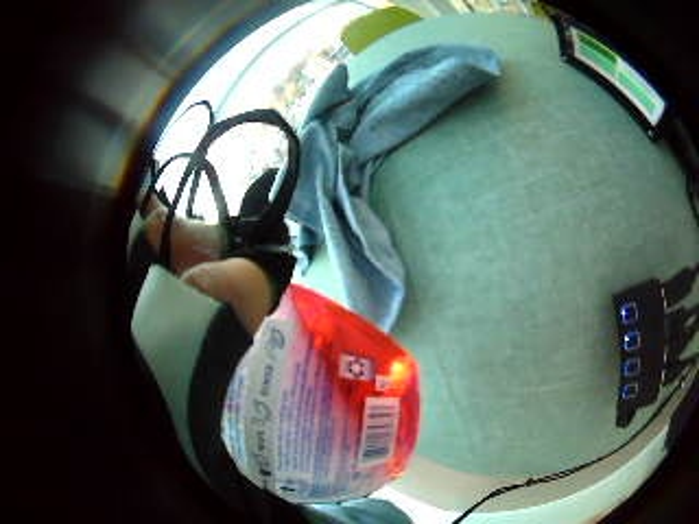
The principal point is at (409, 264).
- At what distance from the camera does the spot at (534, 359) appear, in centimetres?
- 10.1 cm.
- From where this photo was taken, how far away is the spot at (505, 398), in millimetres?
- 114 mm.
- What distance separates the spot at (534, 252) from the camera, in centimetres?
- 10.2 cm.
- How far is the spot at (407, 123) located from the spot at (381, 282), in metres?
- 0.154 m.
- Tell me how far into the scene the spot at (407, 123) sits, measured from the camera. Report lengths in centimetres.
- 13.6 cm.
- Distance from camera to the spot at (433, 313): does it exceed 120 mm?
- Yes.
